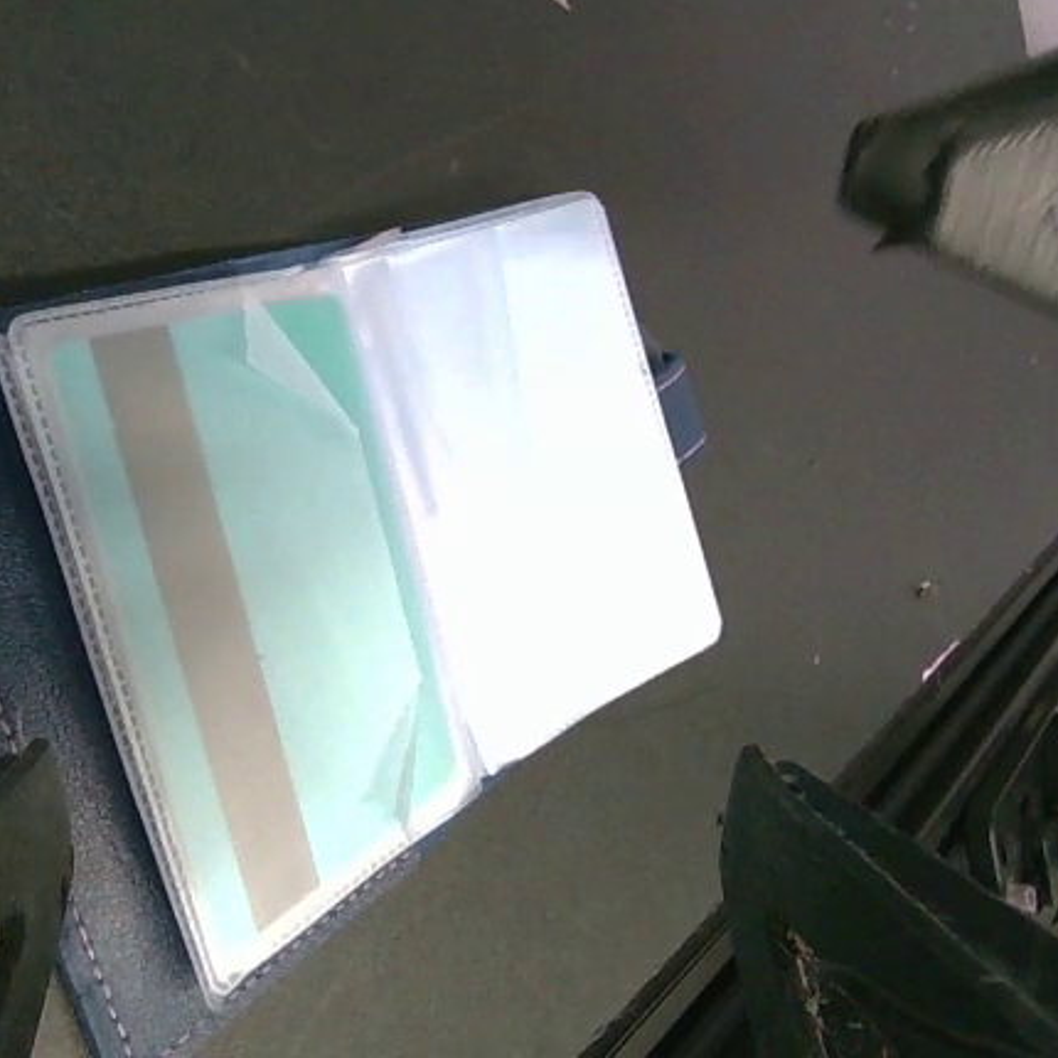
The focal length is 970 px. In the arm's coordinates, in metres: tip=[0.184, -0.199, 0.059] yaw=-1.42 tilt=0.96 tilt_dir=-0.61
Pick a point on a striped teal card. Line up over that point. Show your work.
Striped teal card: at (266, 591)
Going straight down, the gripper lands at: (166, 771)
Error right in the image ≈ 0.015 m
Error up in the image ≈ 0.024 m
Image right, in the arm's axes = (cos(yaw), sin(yaw)) = (cos(-1.42), sin(-1.42)) = (0.150, -0.989)
Image up, in the arm's axes = (-sin(yaw), cos(yaw)) = (0.989, 0.150)
Move = error right * image right + error up * image up = 0.015 * (0.150, -0.989) + 0.024 * (0.989, 0.150) = (0.026, -0.011) m
New position = tip + move = (0.184, -0.199) + (0.026, -0.011) = (0.210, -0.210) m
Distance to move = sqrt(0.026^2 + (-0.011)^2) = 0.028 m
Lined up before the move (within 0.02 m)? 0.028 >= 0.02, so no
